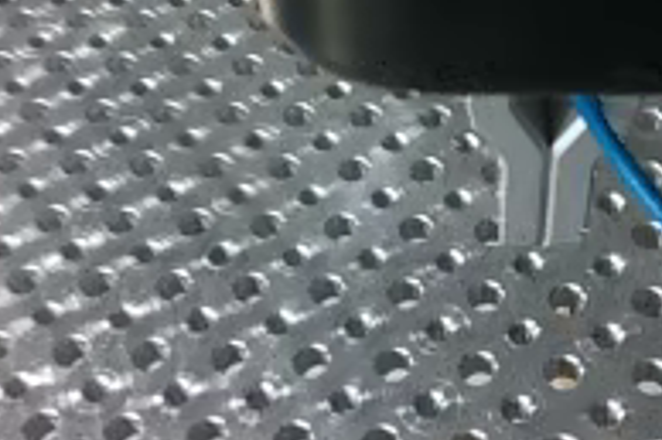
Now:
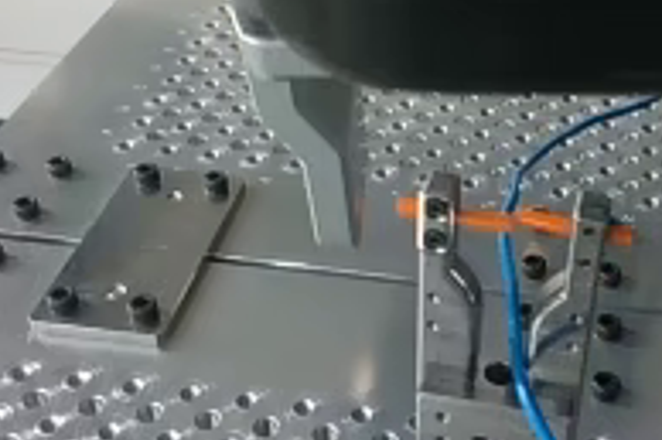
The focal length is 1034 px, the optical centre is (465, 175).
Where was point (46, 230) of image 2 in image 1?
out of view
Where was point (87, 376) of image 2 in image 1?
out of view
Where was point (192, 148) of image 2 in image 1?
out of view
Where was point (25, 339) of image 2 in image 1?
out of view
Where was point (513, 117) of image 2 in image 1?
out of view
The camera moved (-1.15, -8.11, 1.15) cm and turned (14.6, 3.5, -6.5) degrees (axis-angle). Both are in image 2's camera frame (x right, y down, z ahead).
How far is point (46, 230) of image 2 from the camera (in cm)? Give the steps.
Same point in image 1: out of view, so can't triangulate
Estimated depth ≈ 42.7 cm
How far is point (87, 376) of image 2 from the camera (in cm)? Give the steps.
Same point in image 1: out of view, so can't triangulate
Estimated depth ≈ 36.4 cm
